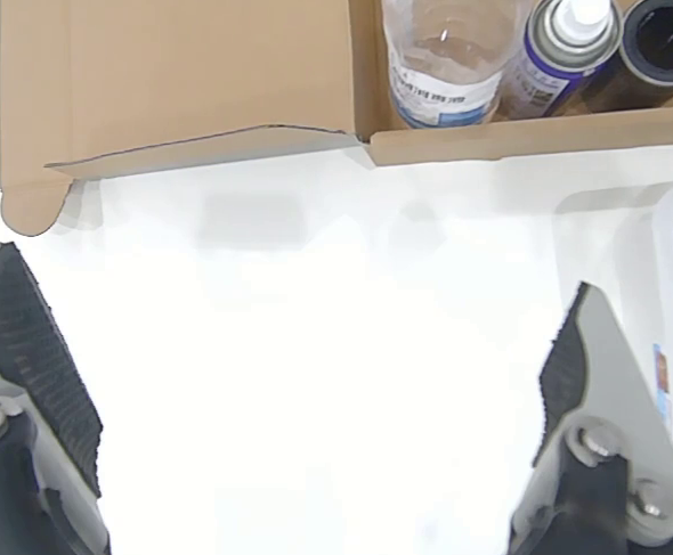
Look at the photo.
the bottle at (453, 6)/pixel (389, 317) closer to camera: bottle at (453, 6)
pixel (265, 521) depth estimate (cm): 38.2
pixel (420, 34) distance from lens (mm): 232
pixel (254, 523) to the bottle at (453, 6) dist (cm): 34.4
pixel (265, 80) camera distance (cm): 32.2
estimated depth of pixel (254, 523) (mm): 383
